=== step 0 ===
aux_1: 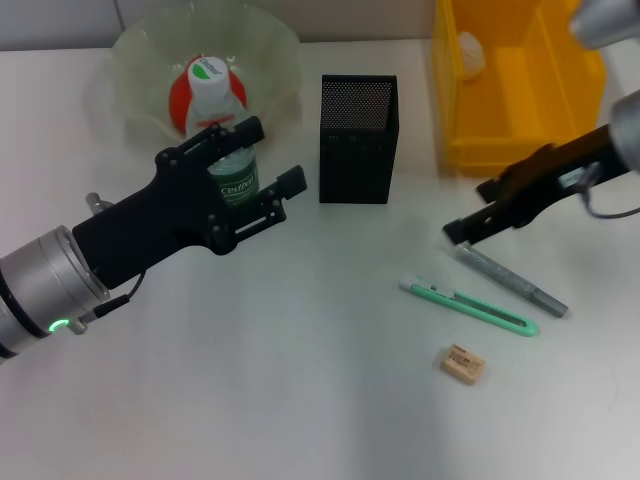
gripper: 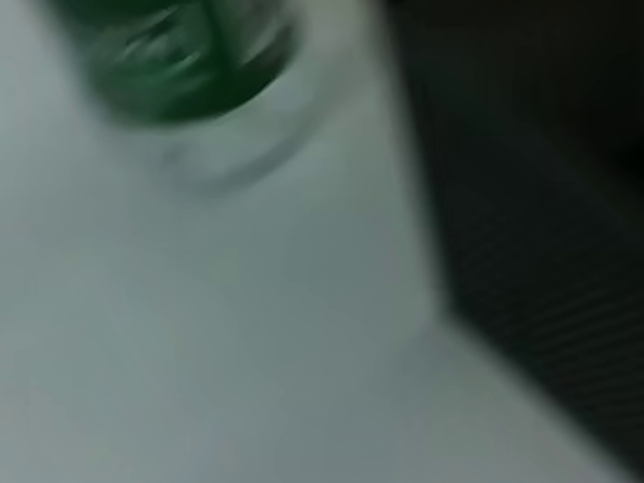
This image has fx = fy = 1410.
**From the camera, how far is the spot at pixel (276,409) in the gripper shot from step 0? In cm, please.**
32.5

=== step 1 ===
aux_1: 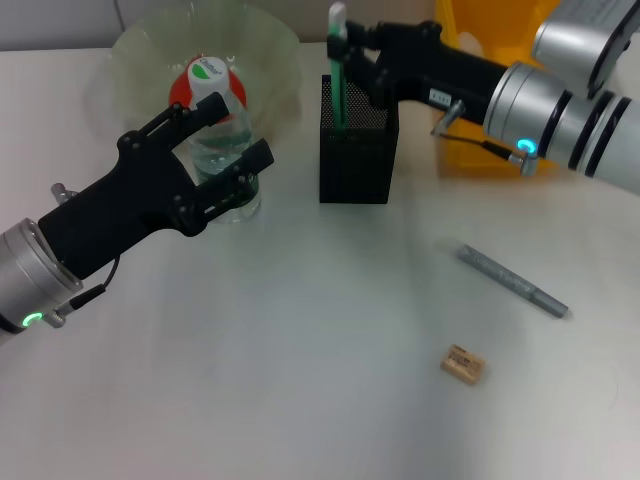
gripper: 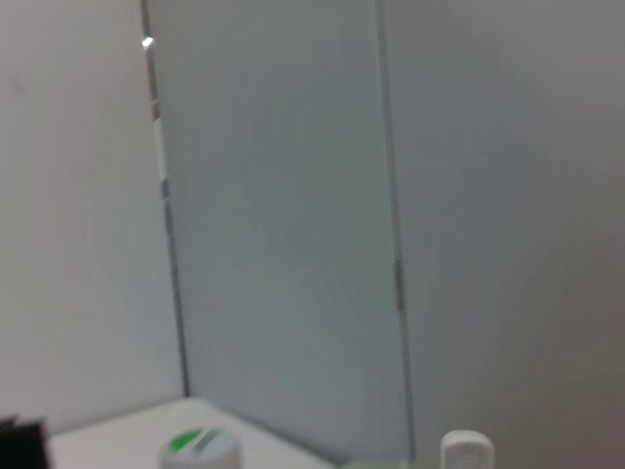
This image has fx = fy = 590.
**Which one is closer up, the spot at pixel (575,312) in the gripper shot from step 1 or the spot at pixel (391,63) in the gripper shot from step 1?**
spot at pixel (575,312) in the gripper shot from step 1

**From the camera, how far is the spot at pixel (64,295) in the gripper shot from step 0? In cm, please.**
35.4

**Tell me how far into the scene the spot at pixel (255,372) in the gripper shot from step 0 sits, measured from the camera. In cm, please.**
33.1

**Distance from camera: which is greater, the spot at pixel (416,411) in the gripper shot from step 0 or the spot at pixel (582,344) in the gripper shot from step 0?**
spot at pixel (416,411) in the gripper shot from step 0

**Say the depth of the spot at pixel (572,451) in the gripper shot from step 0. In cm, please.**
30.7

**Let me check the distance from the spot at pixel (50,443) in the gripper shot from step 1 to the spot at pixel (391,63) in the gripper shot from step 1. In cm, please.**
58.5

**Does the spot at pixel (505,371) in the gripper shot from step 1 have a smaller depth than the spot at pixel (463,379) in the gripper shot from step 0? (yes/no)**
no

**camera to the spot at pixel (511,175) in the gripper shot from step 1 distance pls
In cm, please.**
42.1

